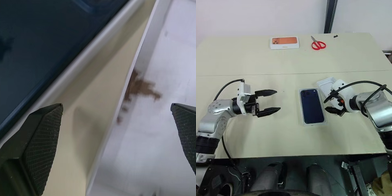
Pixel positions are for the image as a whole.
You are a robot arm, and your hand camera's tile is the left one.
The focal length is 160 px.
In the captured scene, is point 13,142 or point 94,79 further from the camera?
point 94,79

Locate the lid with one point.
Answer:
[187, 102]

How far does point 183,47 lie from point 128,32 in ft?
0.173

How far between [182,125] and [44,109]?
0.076 metres

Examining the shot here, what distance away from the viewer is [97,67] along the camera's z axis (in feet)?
0.449

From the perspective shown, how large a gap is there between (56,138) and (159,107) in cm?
8.9

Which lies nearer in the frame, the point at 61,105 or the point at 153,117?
the point at 61,105

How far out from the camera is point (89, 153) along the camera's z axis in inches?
5.02

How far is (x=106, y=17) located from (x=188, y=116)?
9.6cm

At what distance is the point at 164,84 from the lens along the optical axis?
13.8 centimetres

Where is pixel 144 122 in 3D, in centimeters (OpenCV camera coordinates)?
(3.8, 2.0, 13.2)

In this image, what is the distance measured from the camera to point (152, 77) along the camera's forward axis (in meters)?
0.138

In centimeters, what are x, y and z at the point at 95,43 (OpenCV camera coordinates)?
(-0.2, -4.4, 12.8)

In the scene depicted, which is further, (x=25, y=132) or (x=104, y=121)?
(x=104, y=121)

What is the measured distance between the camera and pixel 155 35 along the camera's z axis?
0.472ft

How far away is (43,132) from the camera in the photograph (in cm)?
7.2

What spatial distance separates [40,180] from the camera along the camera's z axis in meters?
0.067

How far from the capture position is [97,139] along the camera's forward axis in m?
0.130

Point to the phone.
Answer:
[32,53]
